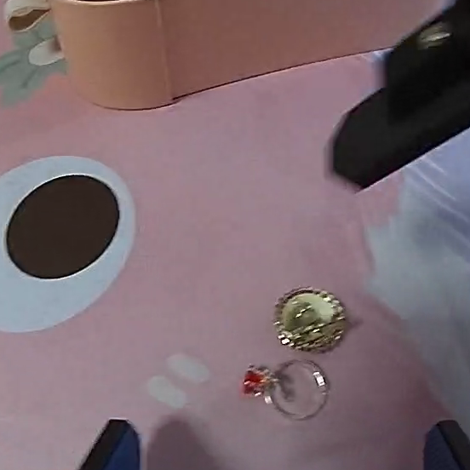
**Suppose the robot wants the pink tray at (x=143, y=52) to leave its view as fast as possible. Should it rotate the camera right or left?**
right

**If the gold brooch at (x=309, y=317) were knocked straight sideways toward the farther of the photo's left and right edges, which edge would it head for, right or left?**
left

